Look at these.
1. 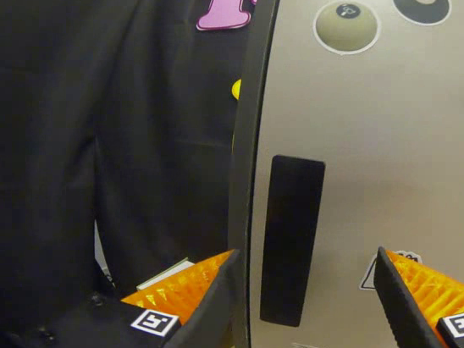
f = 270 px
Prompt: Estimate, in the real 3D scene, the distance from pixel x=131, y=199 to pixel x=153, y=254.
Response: 220mm.

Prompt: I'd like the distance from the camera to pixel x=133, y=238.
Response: 901mm.

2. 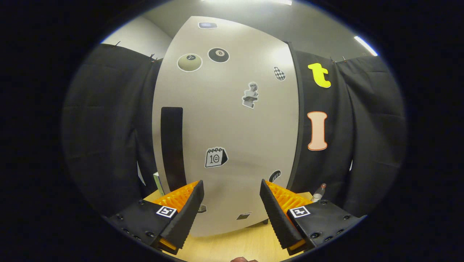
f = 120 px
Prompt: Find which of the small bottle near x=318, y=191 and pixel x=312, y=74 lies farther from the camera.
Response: Pixel x=312, y=74.

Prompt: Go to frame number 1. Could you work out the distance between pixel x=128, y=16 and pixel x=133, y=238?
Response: 931mm.

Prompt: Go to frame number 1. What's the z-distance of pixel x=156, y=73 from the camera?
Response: 817mm.

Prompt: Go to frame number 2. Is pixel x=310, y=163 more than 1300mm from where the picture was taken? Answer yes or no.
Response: No.

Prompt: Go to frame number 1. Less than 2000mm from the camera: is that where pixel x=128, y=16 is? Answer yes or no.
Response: Yes.

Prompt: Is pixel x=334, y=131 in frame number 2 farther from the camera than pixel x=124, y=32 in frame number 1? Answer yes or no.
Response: No.

